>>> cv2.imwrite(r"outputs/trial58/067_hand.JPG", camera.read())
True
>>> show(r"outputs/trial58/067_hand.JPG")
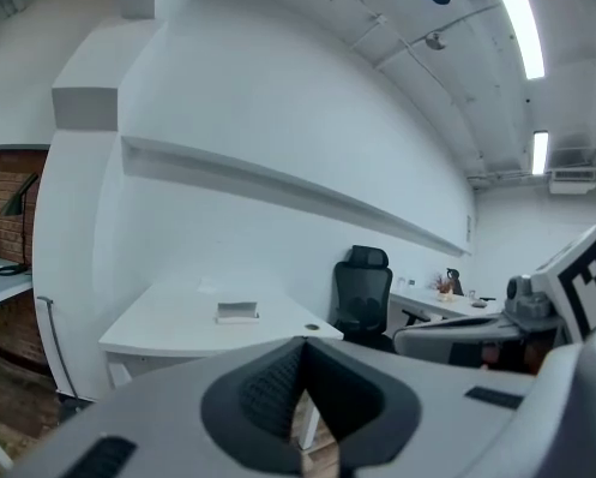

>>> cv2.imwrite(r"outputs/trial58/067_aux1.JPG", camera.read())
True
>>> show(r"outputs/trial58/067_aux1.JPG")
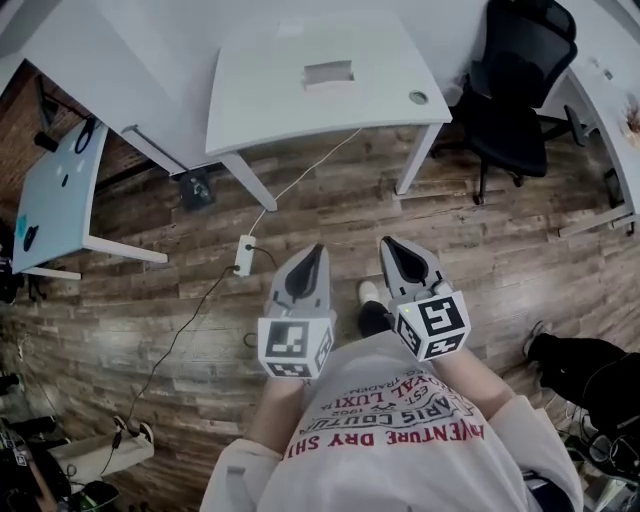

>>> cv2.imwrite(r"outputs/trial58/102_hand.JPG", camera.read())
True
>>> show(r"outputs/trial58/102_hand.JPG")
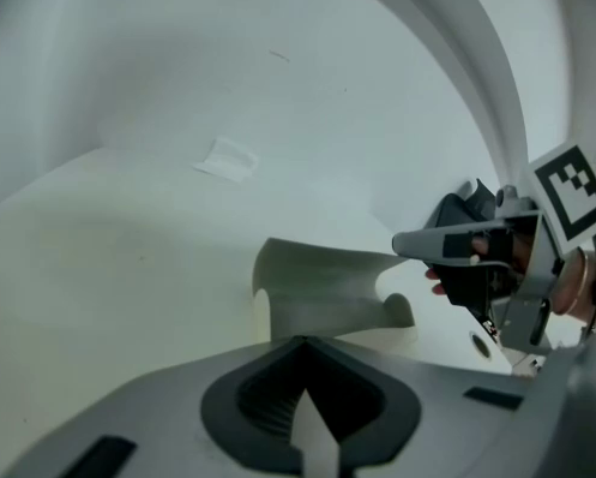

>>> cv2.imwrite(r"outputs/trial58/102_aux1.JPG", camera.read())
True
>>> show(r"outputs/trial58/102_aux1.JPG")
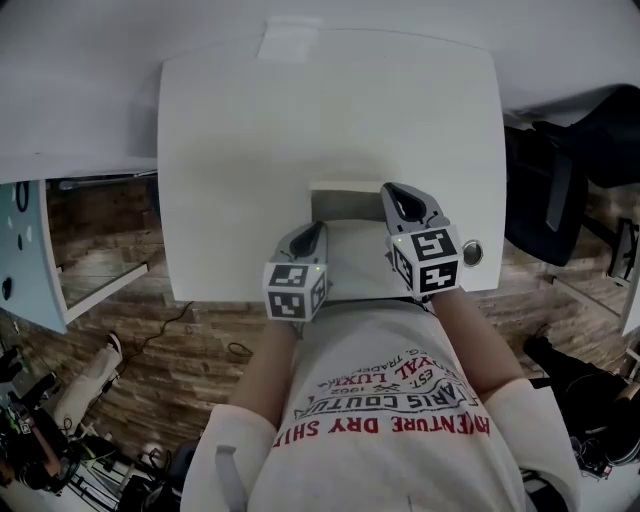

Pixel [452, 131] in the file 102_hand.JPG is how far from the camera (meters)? Judging by eye, pixel [452, 131] in the file 102_hand.JPG is 0.49 meters from the camera.
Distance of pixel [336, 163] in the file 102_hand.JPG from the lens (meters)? Pixel [336, 163] in the file 102_hand.JPG is at a depth of 0.48 meters.
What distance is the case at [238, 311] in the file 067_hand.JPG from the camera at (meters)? The depth of the case at [238, 311] in the file 067_hand.JPG is 0.67 meters.
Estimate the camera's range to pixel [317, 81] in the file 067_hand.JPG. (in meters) The distance from the camera to pixel [317, 81] in the file 067_hand.JPG comes out to 1.08 meters.
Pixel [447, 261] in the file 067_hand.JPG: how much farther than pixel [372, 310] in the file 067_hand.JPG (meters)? The depth offset of pixel [447, 261] in the file 067_hand.JPG relative to pixel [372, 310] in the file 067_hand.JPG is 1.33 meters.
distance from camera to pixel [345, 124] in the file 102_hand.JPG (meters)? Pixel [345, 124] in the file 102_hand.JPG lies at roughly 0.42 meters from the camera.
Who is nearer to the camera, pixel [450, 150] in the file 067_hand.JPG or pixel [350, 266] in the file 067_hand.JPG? When pixel [450, 150] in the file 067_hand.JPG and pixel [350, 266] in the file 067_hand.JPG are compared by distance to the camera, the closer is pixel [350, 266] in the file 067_hand.JPG.
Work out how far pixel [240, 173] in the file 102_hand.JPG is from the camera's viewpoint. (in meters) In camera coordinates, pixel [240, 173] in the file 102_hand.JPG has a depth of 0.41 meters.
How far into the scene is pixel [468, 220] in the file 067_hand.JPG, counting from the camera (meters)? Seen from the camera, pixel [468, 220] in the file 067_hand.JPG lies at a depth of 2.92 meters.
